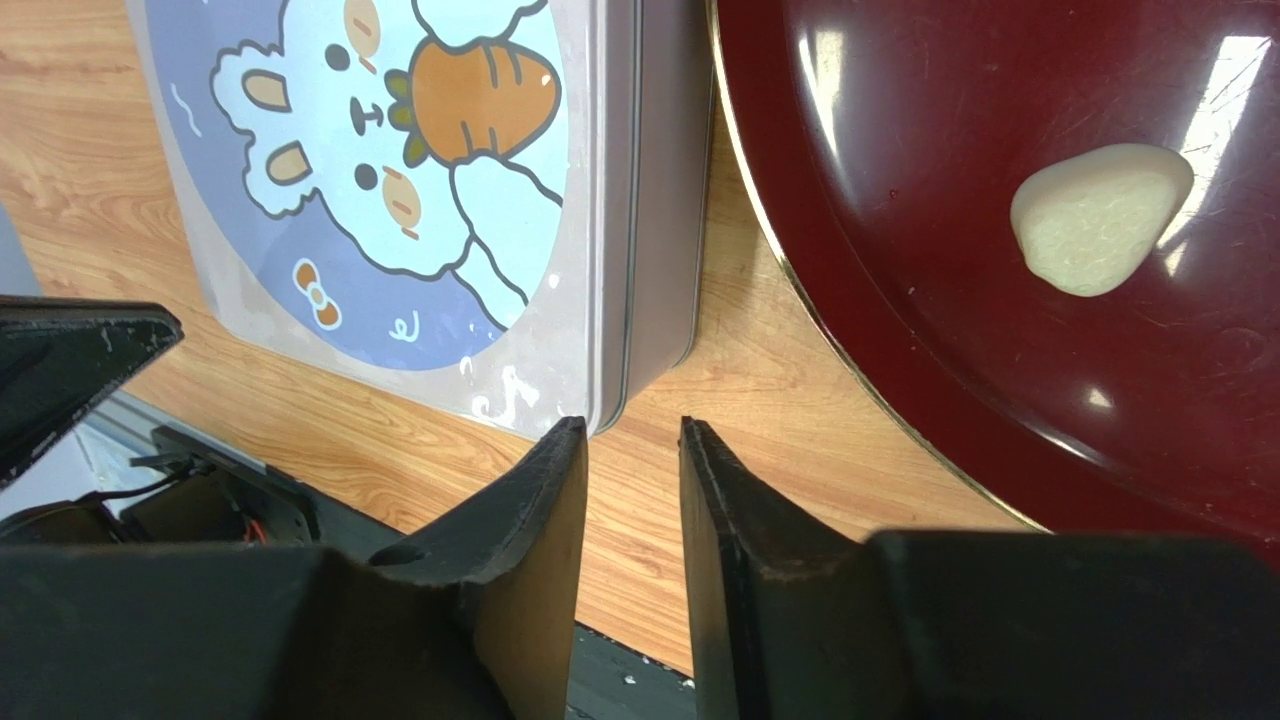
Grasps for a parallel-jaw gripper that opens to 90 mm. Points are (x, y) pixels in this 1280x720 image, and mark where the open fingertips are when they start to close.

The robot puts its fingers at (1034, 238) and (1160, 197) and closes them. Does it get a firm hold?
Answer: No

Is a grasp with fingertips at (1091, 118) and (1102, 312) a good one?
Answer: Yes

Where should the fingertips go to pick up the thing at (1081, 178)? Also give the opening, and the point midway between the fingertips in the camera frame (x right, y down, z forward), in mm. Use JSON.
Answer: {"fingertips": [[969, 247], [1250, 183]], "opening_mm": 52, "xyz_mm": [106, -32, 146]}

